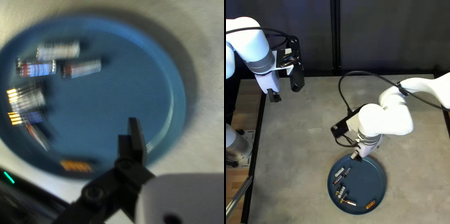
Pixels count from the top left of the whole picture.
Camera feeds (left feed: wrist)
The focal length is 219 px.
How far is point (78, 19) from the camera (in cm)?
22.5
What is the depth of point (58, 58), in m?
0.26
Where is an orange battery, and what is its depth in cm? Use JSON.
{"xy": [77, 165], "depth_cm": 33.6}
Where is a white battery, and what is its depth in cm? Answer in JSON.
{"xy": [58, 51], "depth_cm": 24.0}
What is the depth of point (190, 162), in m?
0.34
